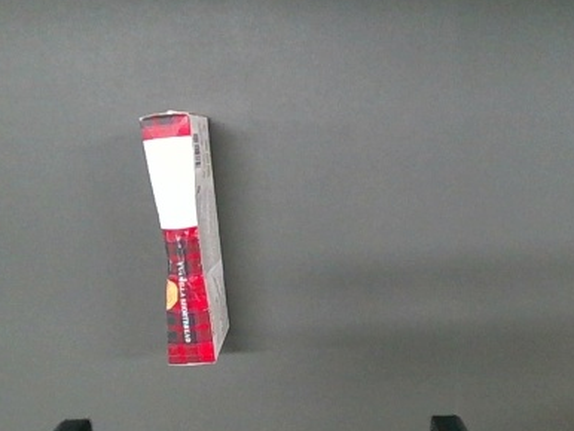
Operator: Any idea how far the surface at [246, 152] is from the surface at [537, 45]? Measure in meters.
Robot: about 0.279 m
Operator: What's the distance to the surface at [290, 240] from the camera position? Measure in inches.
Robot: about 21.5 in
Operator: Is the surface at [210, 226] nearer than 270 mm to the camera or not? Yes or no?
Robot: no
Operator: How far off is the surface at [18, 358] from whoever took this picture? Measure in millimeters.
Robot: about 569 mm
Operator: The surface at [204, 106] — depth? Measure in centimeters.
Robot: about 52.9 cm
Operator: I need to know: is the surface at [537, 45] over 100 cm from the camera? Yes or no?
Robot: no
